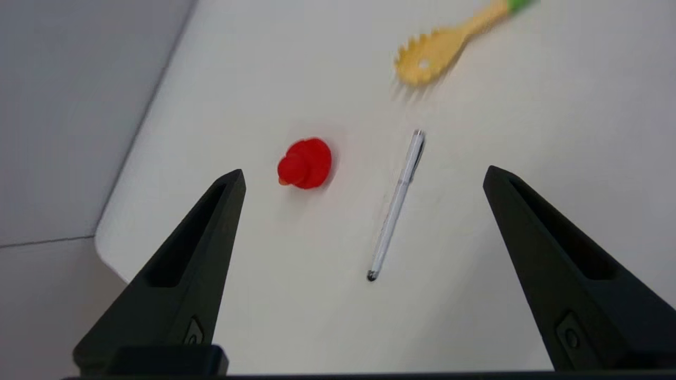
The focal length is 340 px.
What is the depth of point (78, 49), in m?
0.314
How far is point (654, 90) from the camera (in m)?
0.241
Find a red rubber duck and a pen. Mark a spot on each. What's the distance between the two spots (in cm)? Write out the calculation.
Red rubber duck: pixel (303, 168), depth: about 30.0 cm
Pen: pixel (414, 153), depth: about 29.6 cm
Offset across the image: about 9.7 cm
Depth offset = 30.0 - 29.6 = 0.4 cm
Distance = sqrt(offset across the image^2 + depth offset^2) = sqrt(9.7^2 + 0.4^2) = 9.7 cm
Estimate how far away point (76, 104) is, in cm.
33.7
